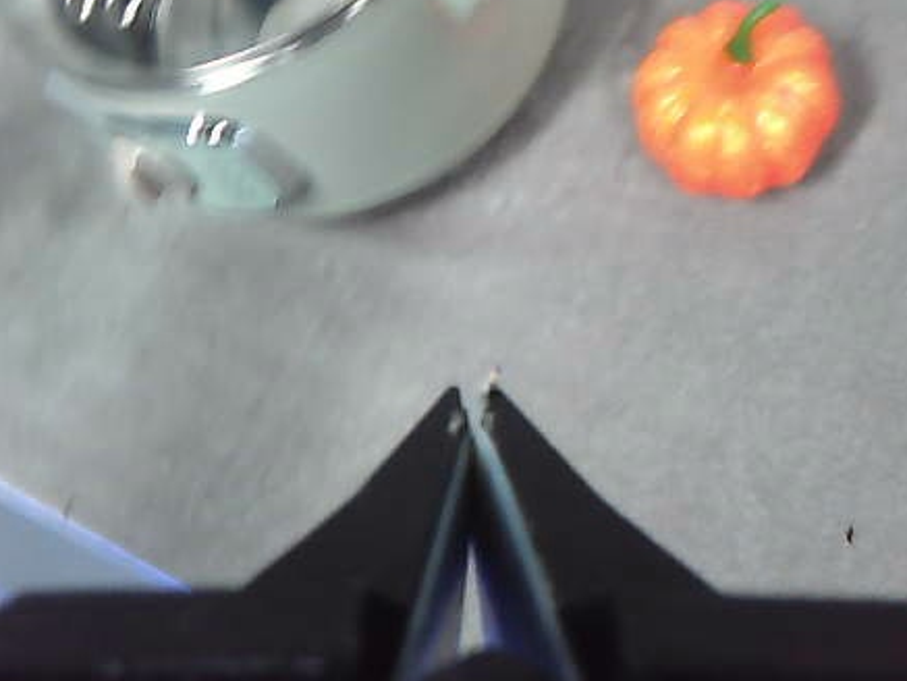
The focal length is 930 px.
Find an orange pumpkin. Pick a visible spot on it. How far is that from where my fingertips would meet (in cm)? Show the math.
Where the fingertips would meet: pixel (472, 410), depth ~ 13.4 cm
Orange pumpkin: pixel (735, 92), depth ~ 36.4 cm
Ahead = object depth - fingertip depth = 36.4 - 13.4 = 23.0 cm
Right of the fingertips ~ 10.2 cm
Down from the fingertips ~ -7.9 cm
Total distance = sqrt(ahead**2 + right**2 + down**2) = sqrt(23.0**2 + 10.2**2 + (-7.9)**2) = 26.4 cm
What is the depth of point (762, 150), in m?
0.364
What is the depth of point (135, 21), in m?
0.479
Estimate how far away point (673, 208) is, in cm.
41.1
